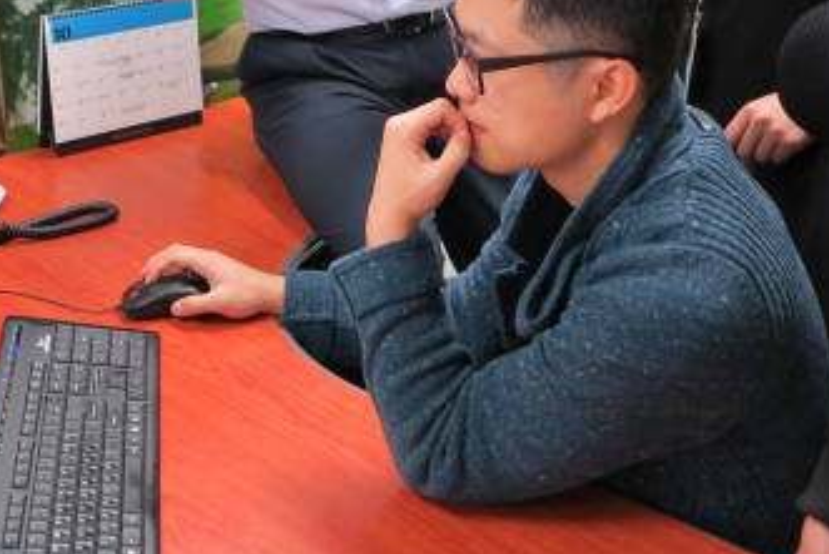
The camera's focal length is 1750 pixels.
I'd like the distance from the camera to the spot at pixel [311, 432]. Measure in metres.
1.4
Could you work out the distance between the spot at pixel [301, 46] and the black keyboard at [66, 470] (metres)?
0.8
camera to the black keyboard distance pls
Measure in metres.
1.3
